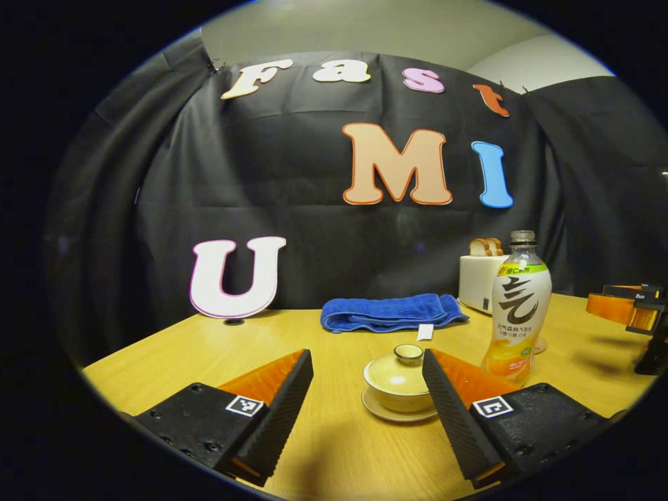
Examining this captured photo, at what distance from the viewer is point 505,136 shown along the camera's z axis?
24.56 inches

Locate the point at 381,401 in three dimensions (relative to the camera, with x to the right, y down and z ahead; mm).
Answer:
(37, 163, 162)

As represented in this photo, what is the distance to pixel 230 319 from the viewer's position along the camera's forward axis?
0.531 metres

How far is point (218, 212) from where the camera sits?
64.7cm

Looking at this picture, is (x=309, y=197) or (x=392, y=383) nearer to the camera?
(x=392, y=383)

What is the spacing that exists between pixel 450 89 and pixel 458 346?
113.1 centimetres

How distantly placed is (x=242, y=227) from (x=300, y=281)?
0.889ft

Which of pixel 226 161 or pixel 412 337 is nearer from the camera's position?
pixel 412 337

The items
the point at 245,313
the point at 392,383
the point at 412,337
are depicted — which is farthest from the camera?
the point at 245,313

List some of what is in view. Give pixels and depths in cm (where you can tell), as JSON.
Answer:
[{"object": "wooden table", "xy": [343, 446]}, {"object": "folded blue towel", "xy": [390, 313], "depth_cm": 50.4}, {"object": "capless water bottle", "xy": [518, 312]}, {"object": "cream lidded teacup", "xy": [400, 381], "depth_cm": 15.4}]

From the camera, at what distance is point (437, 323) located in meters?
0.426

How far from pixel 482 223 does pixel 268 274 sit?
0.743 meters

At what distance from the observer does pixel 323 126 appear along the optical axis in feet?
2.190

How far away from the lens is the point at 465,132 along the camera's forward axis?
0.645 metres

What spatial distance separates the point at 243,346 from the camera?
366mm

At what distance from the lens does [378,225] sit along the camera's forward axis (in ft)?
2.231

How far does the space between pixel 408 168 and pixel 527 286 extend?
2.073 feet

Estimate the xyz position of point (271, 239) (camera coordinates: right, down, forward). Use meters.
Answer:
(-0.203, -0.041, 0.692)
